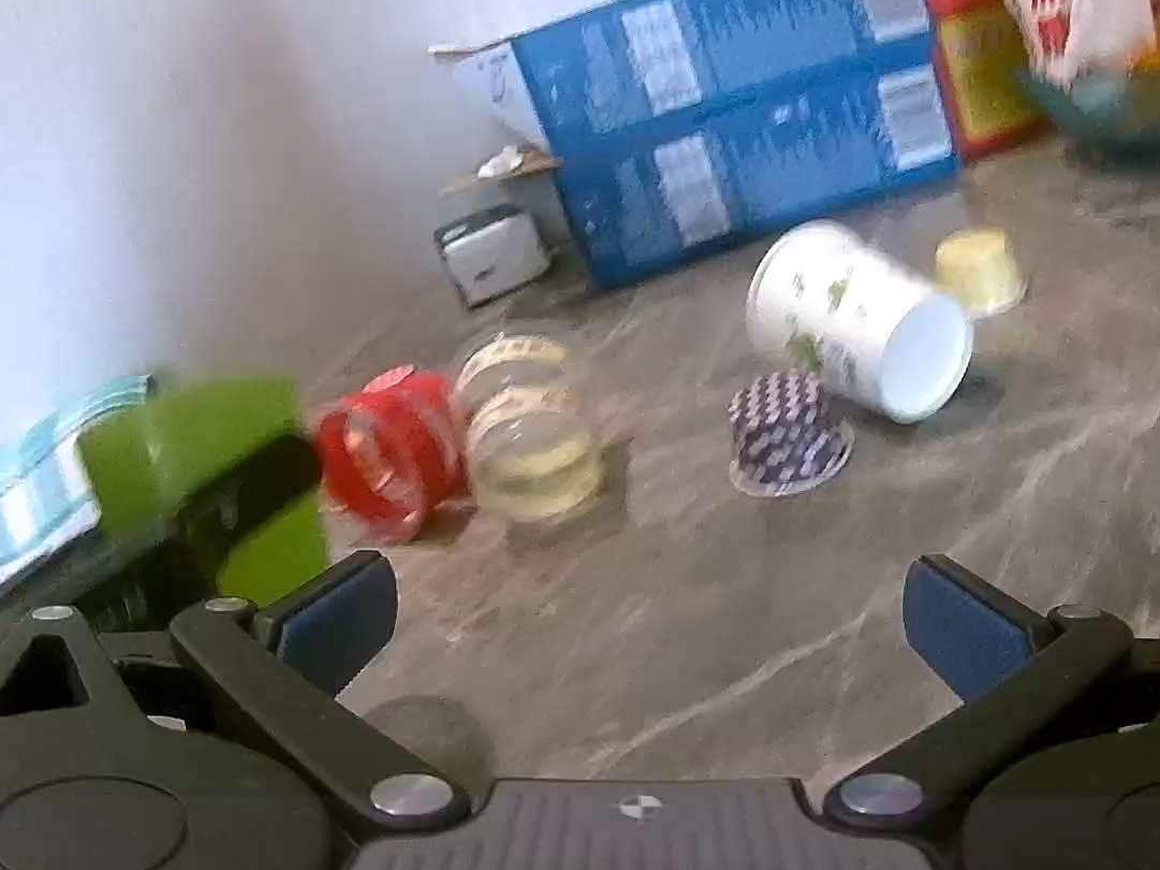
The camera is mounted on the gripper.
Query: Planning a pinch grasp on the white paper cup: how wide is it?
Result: 5.4 cm
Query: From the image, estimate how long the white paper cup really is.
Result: 9.7 cm
